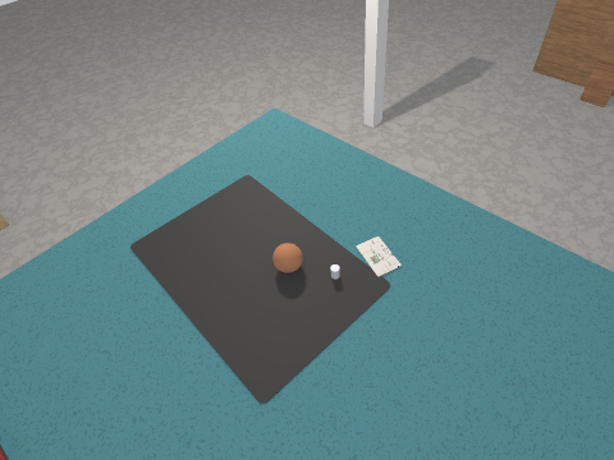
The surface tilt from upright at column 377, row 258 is 90°.
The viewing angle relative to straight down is 41°.
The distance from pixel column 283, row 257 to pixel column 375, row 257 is 7.2 inches.
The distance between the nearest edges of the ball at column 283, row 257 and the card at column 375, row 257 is 4.5 inches.
